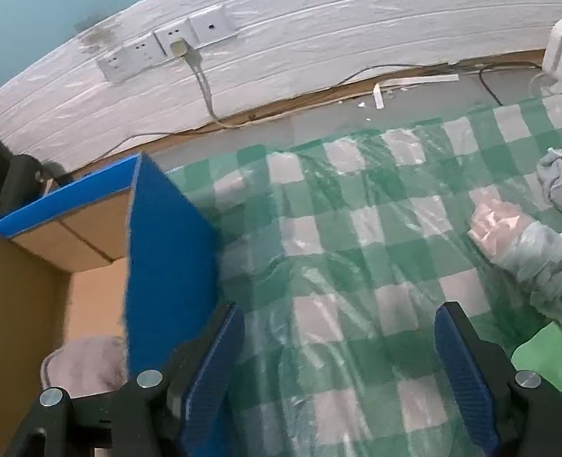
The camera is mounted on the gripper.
Comparing the blue box located at <168, 263> with the grey cloth located at <82, 355>, the object at greater depth is the grey cloth.
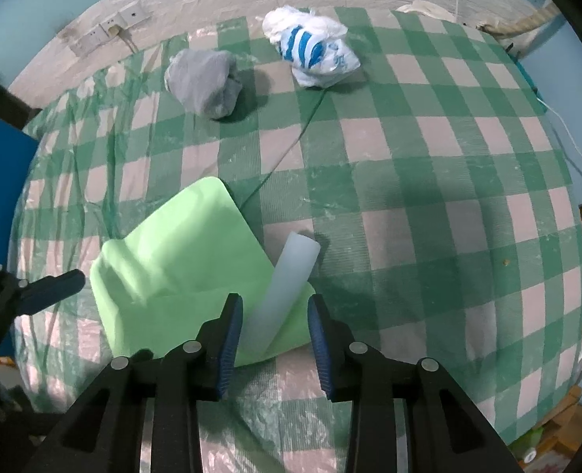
Comparing pixel <96, 107> with pixel <182, 257>, the object at greater depth is pixel <96, 107>.
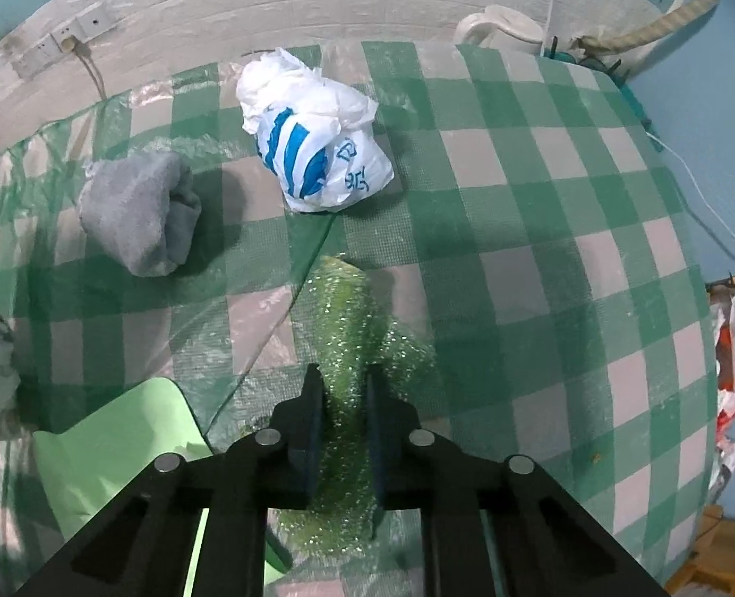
Comparing pixel <549, 246> with the rolled grey sock located at <140, 215>, the object at greater depth is pixel <549, 246>.
